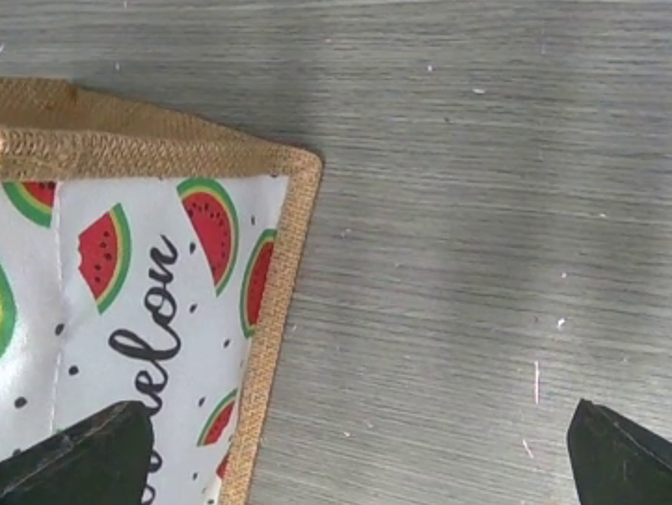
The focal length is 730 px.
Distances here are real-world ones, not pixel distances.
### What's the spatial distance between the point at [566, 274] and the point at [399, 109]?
0.091 m

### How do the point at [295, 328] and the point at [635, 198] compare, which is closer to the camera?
The point at [635, 198]

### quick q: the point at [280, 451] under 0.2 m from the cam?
No

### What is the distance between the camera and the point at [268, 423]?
0.327 m

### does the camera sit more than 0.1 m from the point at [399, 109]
Yes

